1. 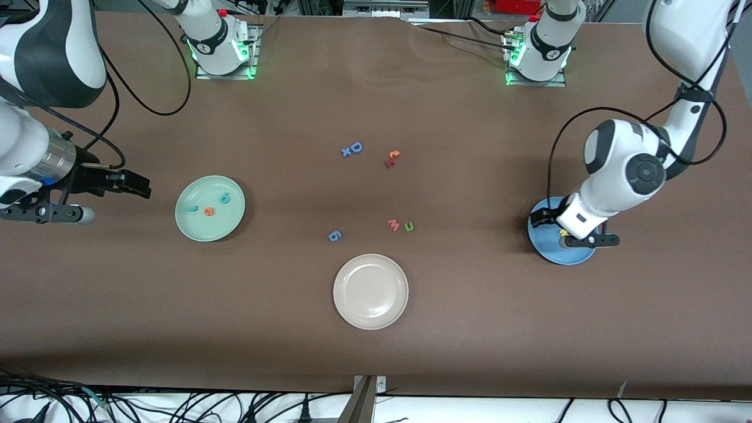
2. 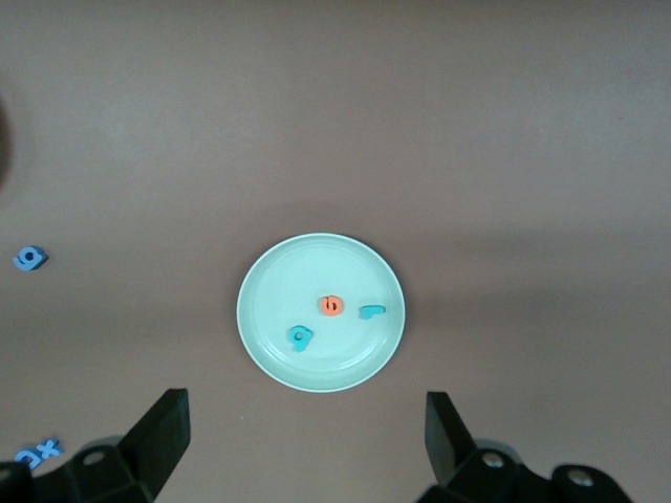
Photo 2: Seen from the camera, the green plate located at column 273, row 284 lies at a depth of 48.9 cm.
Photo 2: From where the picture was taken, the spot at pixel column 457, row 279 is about 49.4 cm away.
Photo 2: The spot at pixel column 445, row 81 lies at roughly 44.9 cm from the camera.
